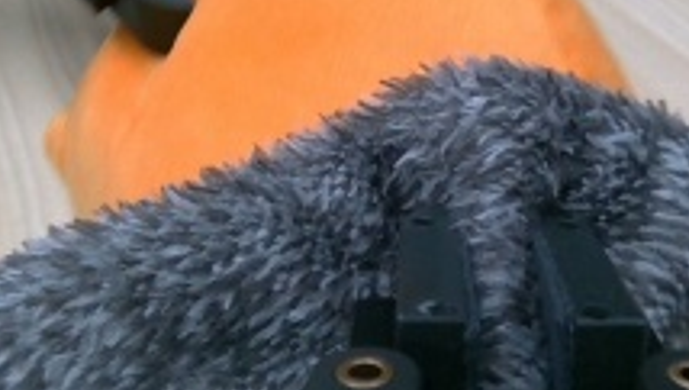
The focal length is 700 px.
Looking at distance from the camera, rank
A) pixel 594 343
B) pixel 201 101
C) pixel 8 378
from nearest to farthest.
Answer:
pixel 594 343, pixel 8 378, pixel 201 101

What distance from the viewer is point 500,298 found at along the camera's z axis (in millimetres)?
91

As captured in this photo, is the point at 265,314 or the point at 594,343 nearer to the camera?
the point at 594,343

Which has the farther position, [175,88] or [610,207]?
[175,88]

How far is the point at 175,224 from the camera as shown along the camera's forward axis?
0.101m

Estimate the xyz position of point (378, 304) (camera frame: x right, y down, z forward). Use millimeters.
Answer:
(5, 14, 91)

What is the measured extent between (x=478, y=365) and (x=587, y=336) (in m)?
0.017

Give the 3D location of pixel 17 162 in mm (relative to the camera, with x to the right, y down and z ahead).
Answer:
(-113, -11, 256)

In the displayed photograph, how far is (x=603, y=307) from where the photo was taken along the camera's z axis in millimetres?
72

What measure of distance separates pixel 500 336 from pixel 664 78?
20.1cm

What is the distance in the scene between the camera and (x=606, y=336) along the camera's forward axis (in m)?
0.070

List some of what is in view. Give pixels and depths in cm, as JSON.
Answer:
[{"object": "fuzzy grey sock", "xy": [220, 307], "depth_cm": 9.5}]

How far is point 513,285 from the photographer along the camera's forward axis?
92 mm

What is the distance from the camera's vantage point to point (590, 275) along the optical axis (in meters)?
0.080

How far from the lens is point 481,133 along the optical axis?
11.3 cm

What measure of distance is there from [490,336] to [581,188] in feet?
0.118

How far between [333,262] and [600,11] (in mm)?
225

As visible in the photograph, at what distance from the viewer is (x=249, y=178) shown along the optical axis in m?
0.112
